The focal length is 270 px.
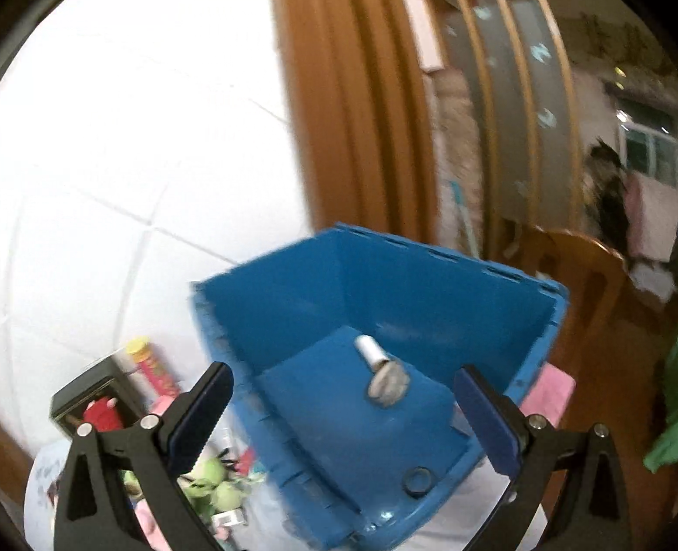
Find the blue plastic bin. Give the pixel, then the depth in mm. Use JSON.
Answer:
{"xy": [298, 307], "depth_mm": 679}

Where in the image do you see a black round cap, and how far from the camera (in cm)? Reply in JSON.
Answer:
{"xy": [417, 480], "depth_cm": 34.6}

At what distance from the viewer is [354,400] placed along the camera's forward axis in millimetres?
541

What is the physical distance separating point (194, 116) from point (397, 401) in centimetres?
83.0

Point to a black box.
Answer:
(92, 398)

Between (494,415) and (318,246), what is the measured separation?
2.045ft

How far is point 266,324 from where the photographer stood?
634 mm

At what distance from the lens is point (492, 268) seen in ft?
1.208

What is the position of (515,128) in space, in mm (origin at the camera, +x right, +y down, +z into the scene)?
(794, -680, 882)

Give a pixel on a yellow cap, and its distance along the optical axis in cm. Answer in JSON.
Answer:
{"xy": [139, 347], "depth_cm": 49.5}

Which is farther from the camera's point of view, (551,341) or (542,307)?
(542,307)

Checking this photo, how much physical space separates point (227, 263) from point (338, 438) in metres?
0.527

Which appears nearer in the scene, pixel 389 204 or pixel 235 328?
pixel 235 328

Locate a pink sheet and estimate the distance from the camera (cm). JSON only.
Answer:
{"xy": [551, 392], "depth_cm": 64.8}

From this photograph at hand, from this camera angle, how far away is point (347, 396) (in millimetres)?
553

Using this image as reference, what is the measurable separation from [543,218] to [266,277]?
1.189 m

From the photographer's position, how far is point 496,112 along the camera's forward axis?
91.7 cm

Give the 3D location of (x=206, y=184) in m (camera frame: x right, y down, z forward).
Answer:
(-0.338, -0.237, 0.601)

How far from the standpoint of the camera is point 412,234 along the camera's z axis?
878mm

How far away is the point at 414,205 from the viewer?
2.764 ft

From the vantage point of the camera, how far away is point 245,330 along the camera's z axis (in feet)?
1.983

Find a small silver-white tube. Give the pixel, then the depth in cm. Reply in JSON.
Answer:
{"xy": [370, 353], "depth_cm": 61.9}

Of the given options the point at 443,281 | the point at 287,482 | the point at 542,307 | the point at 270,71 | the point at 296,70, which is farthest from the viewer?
the point at 270,71
